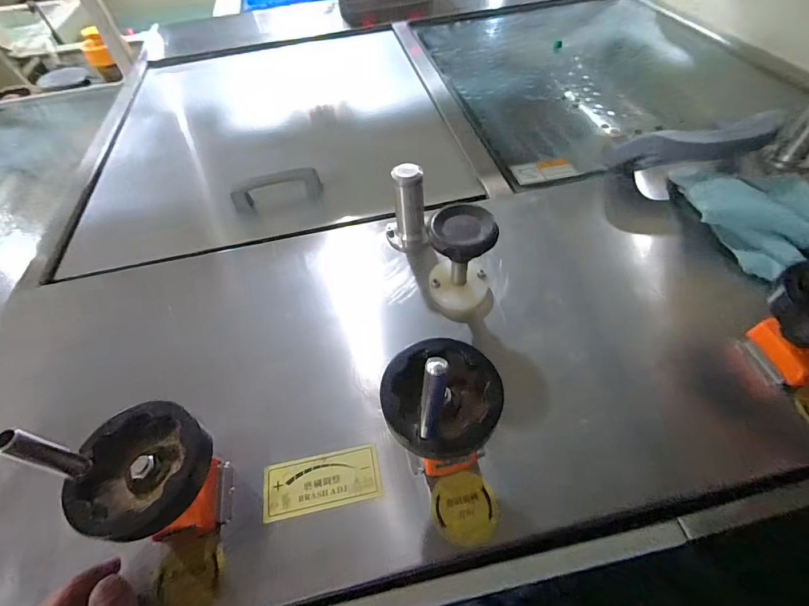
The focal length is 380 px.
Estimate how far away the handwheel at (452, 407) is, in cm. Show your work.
Edges: (379, 398), (504, 398)
Physical size ≈ 9.4 cm
Size in pixels = 504 − 379 = 125 px
Depth = focal length × physical size / size in pixels = 380 × 9.4 / 125 = 28.6 cm
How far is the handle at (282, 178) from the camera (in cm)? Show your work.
Edges: (231, 200), (321, 180)
Physical size ≈ 15.0 cm
Size in pixels = √((321 − 231)² + (200 − 180)²) = 92 px
Depth = focal length × physical size / size in pixels = 380 × 15.0 / 92 = 62.0 cm
